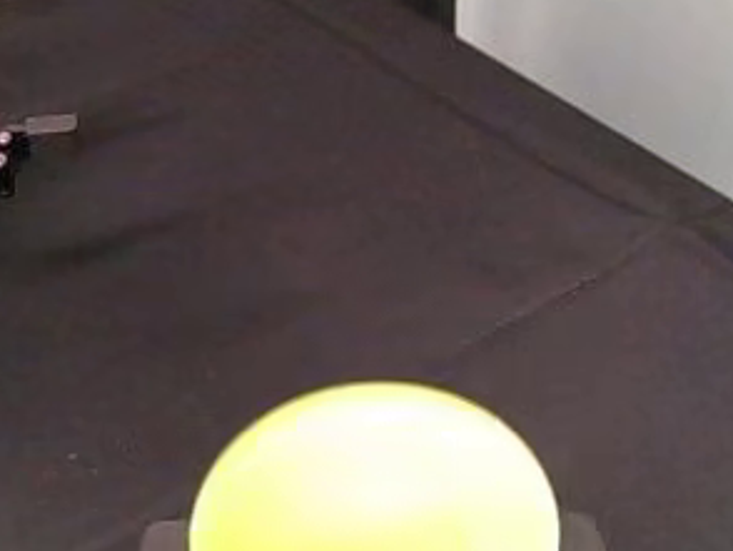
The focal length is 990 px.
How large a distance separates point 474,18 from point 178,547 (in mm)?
905

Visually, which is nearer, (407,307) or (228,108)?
(407,307)

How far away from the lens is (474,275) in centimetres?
42.1

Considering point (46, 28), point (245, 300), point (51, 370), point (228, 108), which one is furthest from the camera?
point (46, 28)

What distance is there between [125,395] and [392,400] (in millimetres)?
218

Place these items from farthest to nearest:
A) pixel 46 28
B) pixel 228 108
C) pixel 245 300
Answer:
pixel 46 28 → pixel 228 108 → pixel 245 300

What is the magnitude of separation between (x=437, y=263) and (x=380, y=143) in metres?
0.097

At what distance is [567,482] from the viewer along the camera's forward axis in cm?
33.9

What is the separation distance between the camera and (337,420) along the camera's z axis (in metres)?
0.178

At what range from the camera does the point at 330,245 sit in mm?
437

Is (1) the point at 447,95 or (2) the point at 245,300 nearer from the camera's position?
(2) the point at 245,300

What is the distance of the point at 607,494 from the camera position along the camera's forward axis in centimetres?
33.5

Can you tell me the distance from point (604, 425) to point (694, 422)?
3.2 cm

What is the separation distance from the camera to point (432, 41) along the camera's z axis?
1.910 feet

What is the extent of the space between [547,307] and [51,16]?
15.51 inches

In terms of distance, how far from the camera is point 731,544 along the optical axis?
12.61 inches

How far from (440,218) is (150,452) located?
17.5cm

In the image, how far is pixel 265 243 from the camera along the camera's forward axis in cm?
44.0

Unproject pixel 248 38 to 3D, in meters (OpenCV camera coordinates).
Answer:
(-0.072, -0.144, 0.588)

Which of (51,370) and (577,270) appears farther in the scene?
(577,270)

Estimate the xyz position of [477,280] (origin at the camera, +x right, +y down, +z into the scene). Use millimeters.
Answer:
(46, 2, 418)

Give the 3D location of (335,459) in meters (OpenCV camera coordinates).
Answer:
(-0.006, 0.033, 0.178)

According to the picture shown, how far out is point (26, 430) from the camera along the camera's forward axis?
14.15 inches
